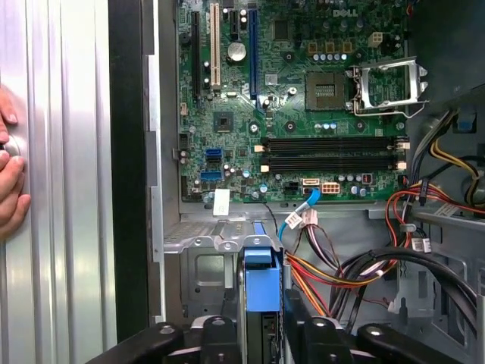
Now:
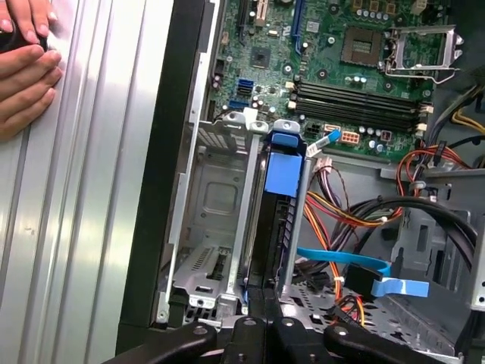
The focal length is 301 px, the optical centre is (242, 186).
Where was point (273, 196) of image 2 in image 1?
[258, 314]
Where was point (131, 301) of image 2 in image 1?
out of view
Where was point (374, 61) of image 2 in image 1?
[341, 103]
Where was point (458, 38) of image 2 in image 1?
[421, 69]
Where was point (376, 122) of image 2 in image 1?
[354, 165]
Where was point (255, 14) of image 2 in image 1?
[209, 80]
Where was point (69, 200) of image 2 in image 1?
[59, 299]
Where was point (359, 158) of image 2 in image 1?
[344, 203]
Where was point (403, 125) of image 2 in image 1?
[382, 164]
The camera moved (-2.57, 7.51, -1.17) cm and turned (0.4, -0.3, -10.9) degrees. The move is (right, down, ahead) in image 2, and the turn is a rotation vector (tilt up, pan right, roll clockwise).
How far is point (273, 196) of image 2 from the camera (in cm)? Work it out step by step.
In image 1: (258, 314)
Lens distortion: small
Without the rotation = (258, 314) rotated by (-0.4, 0.3, 10.9) degrees = (235, 317)
Parallax in y = 317 - 196 = 121 px
Pixels from centre = 317 - 186 = 131 px
Depth = (focal length * move down - pixels from centre * move ahead) / parallax = (301 * 7.51 - 131 * (-1.17)) / 121 = (2260.51 - (-153.27)) / 121 = 2413.78 / 121 = 19.9 cm
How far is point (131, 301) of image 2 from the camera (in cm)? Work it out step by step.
In image 1: out of view, so can't triangulate
Estimated depth ~ 18.1 cm
